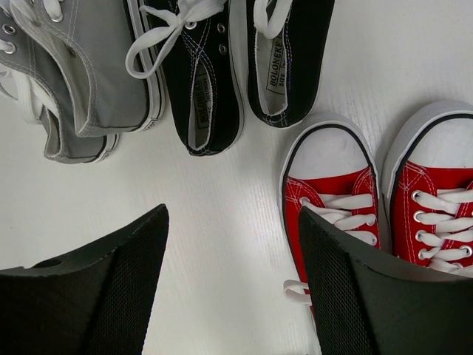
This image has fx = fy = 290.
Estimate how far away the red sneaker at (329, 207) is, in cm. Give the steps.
True span ~ 8.2 cm
Opposite edges: (280, 210), (377, 205)
Span in the image = sqrt((377 - 280)**2 + (210 - 205)**2) = 97 px
Distance = focal length * true span / span in the image = 290 * 8.2 / 97 = 24.5 cm
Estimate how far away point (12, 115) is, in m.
0.325
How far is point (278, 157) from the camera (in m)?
0.286
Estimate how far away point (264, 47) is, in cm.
23.0
